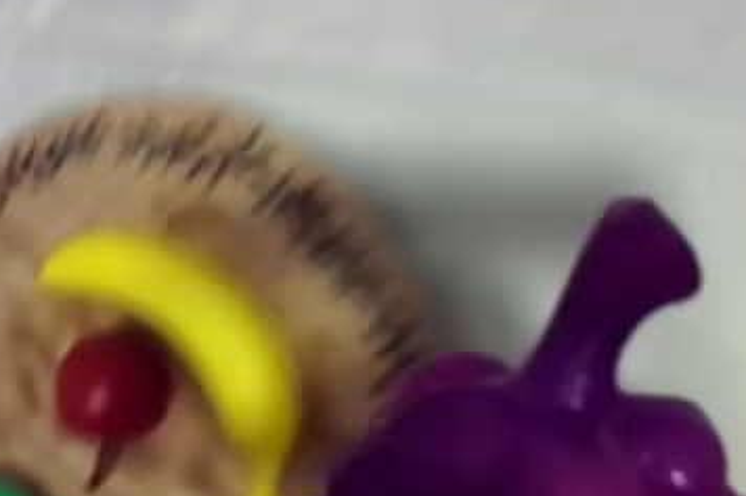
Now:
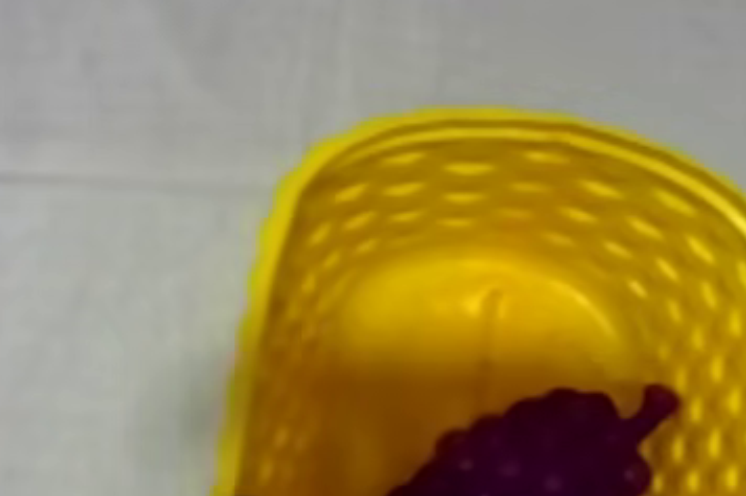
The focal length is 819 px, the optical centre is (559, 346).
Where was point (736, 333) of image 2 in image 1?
out of view
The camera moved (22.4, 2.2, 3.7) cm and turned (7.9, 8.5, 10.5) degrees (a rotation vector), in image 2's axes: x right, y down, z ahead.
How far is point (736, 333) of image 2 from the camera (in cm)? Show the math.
In image 1: out of view, so can't triangulate
Depth ≈ 29.5 cm
